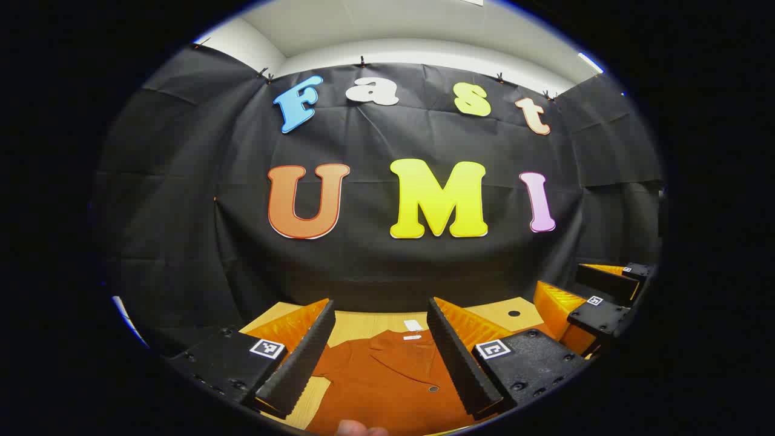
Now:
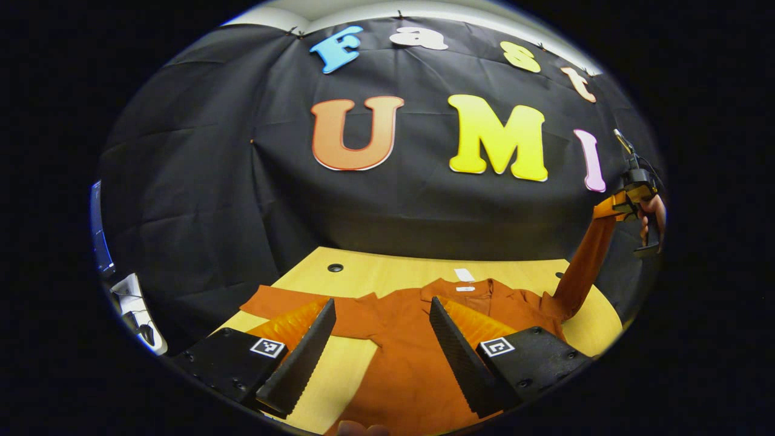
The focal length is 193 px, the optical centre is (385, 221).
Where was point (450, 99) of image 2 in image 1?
[392, 165]
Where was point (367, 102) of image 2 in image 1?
[317, 169]
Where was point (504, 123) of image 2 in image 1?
[442, 185]
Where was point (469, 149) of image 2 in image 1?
[408, 215]
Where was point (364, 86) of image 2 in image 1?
[316, 150]
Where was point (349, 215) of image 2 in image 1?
[302, 277]
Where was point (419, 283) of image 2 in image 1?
[368, 334]
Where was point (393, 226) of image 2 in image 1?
[342, 287]
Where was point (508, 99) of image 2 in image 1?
[449, 156]
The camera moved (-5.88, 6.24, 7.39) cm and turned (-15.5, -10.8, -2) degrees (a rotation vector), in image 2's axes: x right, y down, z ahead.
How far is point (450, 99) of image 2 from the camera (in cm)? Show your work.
Same point in image 1: (392, 165)
Lens distortion: too large to triangulate
Estimated depth ≈ 48.0 cm
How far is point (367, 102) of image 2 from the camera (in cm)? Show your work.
Same point in image 1: (317, 169)
Lens distortion: too large to triangulate
Estimated depth ≈ 52.9 cm
